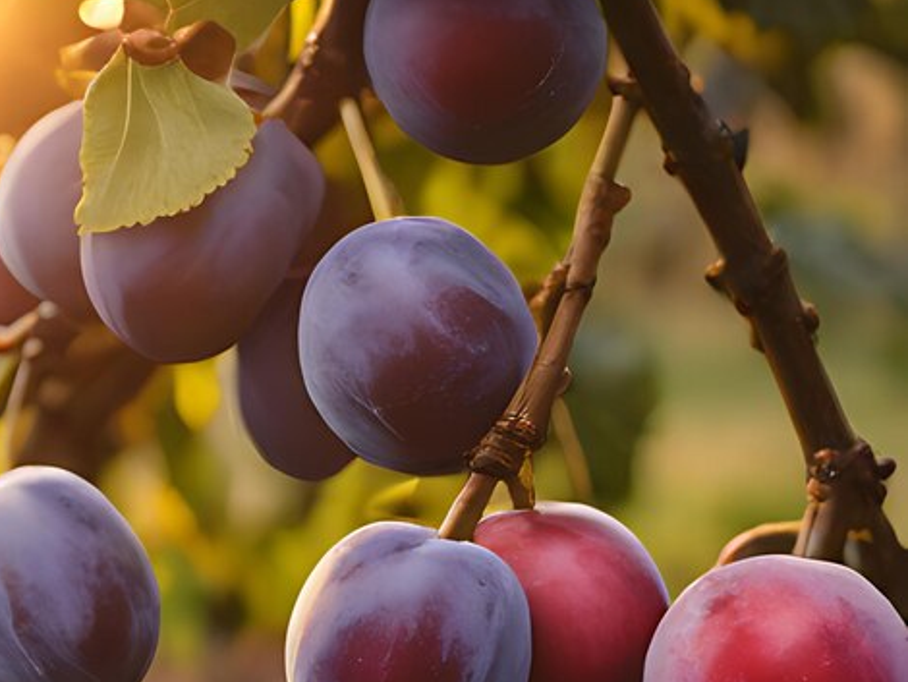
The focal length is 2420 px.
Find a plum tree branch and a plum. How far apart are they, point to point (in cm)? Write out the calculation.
Plum tree branch: at (555, 339), depth: about 47.2 cm
Plum: at (408, 655), depth: about 45.6 cm
Difference across the image: about 6.7 cm
Depth difference = 47.2 - 45.6 = 1.6 cm
Distance = sqrt(difference across the image^2 + depth difference^2) = sqrt(6.7^2 + 1.6^2) = 6.9 cm
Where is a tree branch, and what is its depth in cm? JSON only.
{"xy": [748, 263], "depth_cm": 51.3}
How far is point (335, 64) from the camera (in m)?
0.52
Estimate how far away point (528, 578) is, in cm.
47.2
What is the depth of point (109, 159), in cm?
46.3
